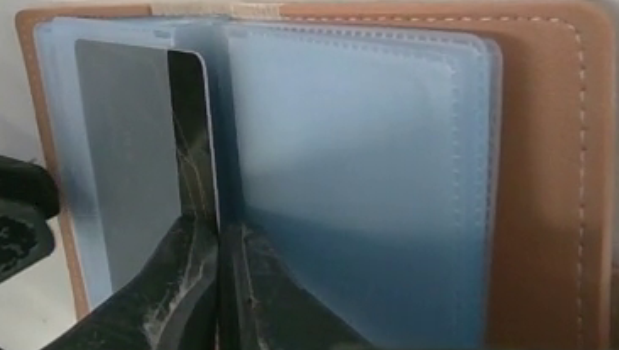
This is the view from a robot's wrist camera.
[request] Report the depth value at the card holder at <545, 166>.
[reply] Close to 11.1 cm.
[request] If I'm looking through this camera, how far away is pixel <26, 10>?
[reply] That's 20.0 cm.
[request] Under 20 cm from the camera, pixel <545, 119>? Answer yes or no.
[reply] yes
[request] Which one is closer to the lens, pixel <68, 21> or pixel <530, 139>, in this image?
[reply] The closer one is pixel <530, 139>.
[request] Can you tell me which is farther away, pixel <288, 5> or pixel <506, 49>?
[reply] Pixel <288, 5> lies farther out.
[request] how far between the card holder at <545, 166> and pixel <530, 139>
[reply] roughly 0.5 cm
